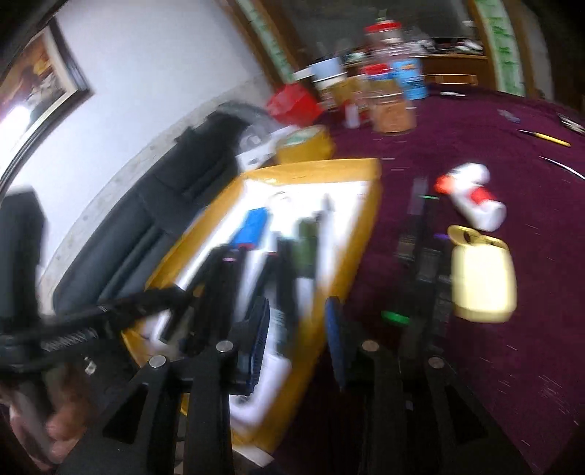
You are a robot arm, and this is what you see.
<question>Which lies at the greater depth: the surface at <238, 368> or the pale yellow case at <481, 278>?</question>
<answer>the pale yellow case at <481, 278></answer>
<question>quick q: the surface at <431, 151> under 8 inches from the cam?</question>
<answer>no</answer>
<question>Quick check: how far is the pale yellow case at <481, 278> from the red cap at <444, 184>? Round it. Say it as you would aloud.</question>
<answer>five inches</answer>
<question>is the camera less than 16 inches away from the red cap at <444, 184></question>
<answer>yes</answer>
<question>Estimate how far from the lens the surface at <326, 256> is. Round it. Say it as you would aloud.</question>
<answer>nine inches</answer>
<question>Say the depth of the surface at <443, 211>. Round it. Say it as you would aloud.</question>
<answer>eight inches</answer>
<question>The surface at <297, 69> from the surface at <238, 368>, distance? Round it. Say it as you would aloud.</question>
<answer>sixty-seven inches</answer>
